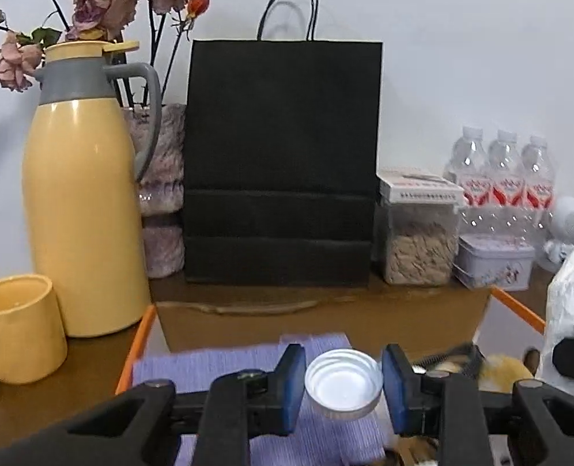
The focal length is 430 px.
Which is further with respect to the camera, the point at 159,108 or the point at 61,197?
the point at 159,108

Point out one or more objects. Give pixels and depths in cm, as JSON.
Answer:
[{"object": "yellow flask", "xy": [81, 207], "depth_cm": 40.2}]

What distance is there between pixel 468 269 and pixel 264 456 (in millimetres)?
451

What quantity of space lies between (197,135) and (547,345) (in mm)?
481

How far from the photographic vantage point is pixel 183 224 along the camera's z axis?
1.921 feet

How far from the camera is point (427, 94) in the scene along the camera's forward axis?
24.38 inches

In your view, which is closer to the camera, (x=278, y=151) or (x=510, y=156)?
(x=278, y=151)

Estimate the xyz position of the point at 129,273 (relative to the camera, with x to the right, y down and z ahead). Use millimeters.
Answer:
(-176, 44, 456)

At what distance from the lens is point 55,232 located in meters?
0.40

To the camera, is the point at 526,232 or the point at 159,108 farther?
the point at 526,232

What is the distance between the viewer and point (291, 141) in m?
0.54

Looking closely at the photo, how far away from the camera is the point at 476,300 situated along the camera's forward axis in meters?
0.39

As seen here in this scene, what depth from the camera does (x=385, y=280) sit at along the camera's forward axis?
0.58m

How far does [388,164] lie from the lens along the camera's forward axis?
2.143ft

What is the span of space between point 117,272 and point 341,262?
0.946 ft

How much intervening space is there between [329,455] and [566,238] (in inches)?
24.25

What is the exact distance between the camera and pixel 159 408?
85 mm

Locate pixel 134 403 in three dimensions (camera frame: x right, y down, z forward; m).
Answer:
(-0.035, 0.038, 0.087)
